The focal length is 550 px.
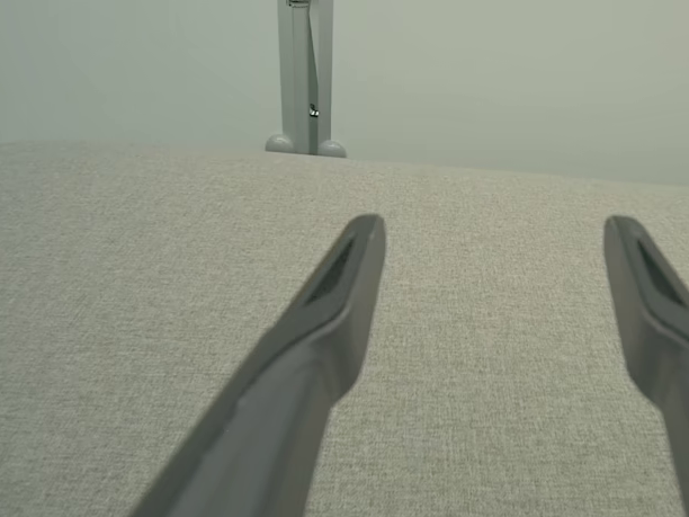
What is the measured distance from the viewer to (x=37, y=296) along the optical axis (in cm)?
31.3

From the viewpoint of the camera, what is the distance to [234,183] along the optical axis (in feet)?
1.364

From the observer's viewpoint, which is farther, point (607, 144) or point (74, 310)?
point (607, 144)

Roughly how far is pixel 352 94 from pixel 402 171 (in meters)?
0.325

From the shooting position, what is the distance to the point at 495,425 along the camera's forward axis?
0.233m

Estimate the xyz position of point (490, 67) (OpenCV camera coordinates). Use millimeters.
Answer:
(183, -248, 670)

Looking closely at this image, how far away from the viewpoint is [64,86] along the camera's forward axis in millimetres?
754

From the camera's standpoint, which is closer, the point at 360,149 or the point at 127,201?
the point at 127,201

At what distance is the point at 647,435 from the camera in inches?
8.82

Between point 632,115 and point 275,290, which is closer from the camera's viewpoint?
point 275,290

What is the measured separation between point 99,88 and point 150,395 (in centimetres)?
60.6

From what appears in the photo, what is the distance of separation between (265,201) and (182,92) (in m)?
0.418

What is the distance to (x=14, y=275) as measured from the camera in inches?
12.93

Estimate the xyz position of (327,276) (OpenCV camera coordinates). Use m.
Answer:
(-0.003, 0.003, 0.094)

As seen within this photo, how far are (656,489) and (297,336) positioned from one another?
19.9 cm

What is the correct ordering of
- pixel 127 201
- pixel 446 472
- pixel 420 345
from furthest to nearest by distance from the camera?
pixel 127 201, pixel 420 345, pixel 446 472

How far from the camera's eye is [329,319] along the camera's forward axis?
82 mm

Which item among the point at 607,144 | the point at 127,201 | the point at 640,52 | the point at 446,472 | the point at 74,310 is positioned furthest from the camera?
the point at 607,144

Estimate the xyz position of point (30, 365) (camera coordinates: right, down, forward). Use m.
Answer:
(-0.133, 0.045, 0.275)

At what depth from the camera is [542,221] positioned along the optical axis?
0.368 meters

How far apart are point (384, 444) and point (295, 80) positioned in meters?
0.581

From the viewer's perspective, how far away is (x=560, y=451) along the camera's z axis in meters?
0.222

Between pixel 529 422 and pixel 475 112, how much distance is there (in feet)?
1.813
